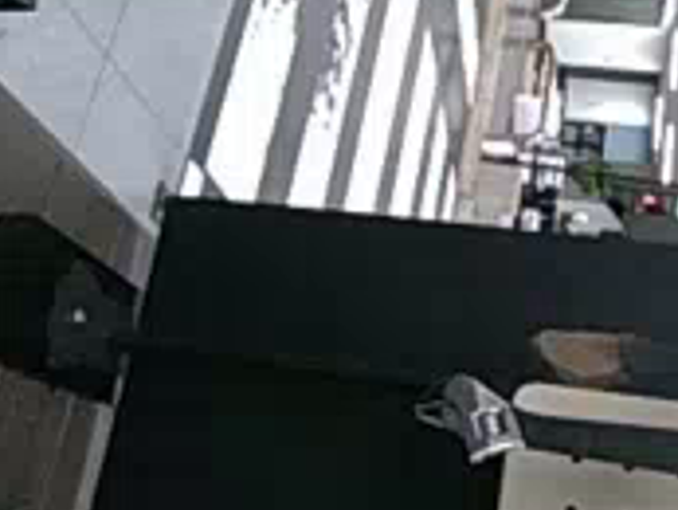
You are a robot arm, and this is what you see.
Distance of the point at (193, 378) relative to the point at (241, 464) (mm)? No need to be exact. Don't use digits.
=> Sixty-four millimetres
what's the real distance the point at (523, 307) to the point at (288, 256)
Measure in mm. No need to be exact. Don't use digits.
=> One hundred sixty-one millimetres
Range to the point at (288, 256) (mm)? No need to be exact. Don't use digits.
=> Five hundred seventy-six millimetres
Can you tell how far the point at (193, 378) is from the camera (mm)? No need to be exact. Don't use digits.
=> Five hundred fifty-six millimetres
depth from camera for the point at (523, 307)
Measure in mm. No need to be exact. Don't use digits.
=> Five hundred twenty-seven millimetres
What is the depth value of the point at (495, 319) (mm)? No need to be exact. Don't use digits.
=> Five hundred twenty-eight millimetres
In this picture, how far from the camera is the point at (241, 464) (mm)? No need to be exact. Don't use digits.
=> Five hundred thirty-three millimetres
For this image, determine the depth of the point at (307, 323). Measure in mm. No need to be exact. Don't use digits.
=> Five hundred fifty-three millimetres
